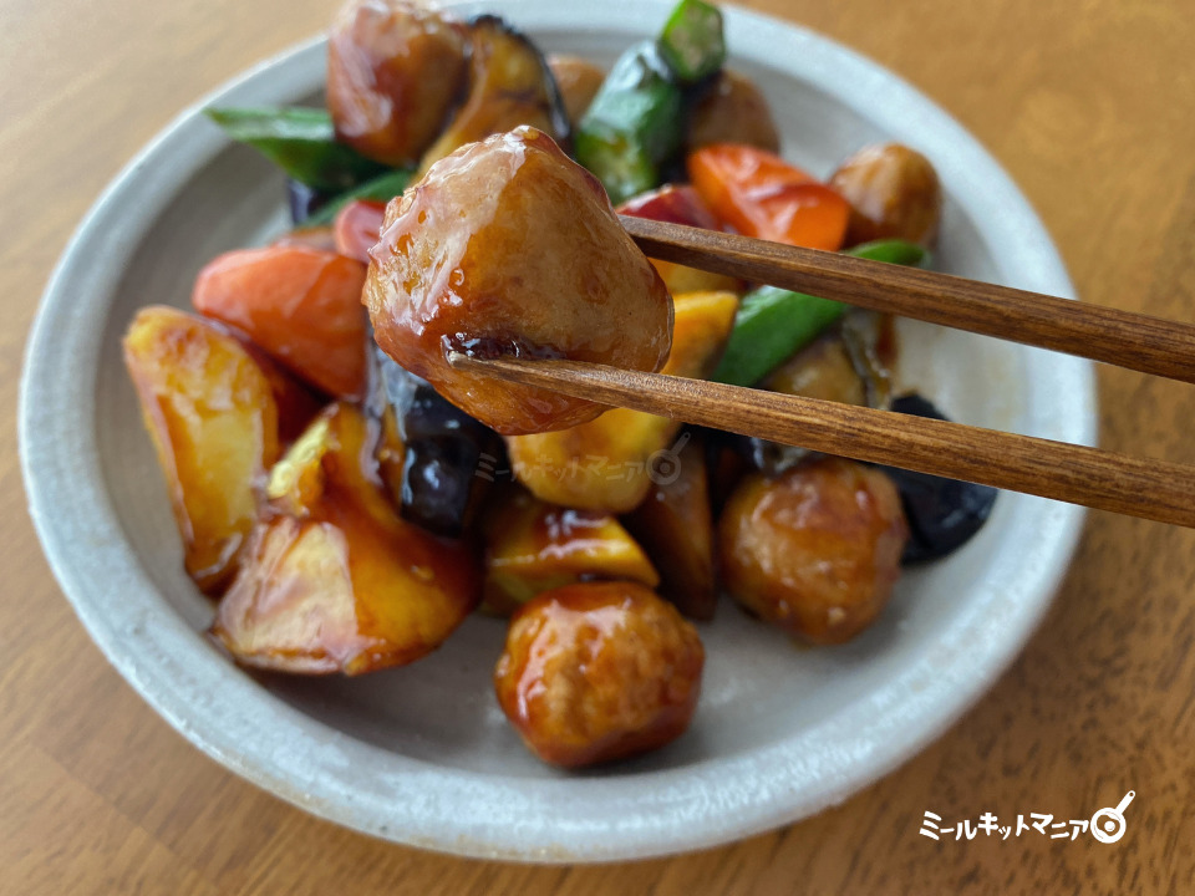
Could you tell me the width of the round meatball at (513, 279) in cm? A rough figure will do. 3
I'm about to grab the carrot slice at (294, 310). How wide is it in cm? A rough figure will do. 2
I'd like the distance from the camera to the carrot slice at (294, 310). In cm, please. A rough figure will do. 18
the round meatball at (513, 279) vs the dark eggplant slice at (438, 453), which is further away dark eggplant slice
